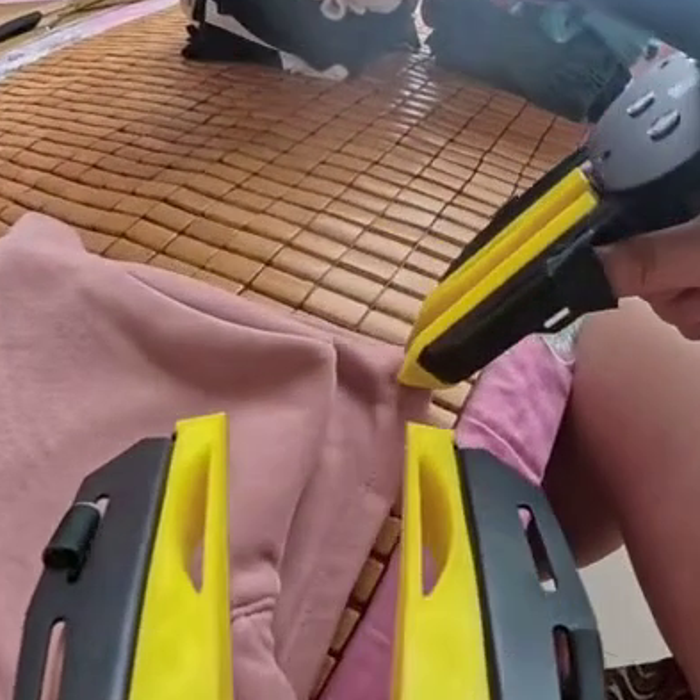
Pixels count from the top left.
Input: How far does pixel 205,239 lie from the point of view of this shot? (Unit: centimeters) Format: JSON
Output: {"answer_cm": 43.0}
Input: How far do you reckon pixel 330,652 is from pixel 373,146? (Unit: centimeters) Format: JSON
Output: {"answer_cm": 51.0}
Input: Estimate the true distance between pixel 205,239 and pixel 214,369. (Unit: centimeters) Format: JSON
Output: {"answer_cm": 18.9}
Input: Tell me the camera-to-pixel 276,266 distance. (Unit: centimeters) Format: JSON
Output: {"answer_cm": 41.2}
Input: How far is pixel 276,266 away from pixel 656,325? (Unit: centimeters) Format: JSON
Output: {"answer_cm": 29.9}
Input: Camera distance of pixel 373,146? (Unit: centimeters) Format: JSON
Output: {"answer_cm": 55.7}
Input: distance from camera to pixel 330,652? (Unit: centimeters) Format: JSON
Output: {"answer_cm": 23.0}
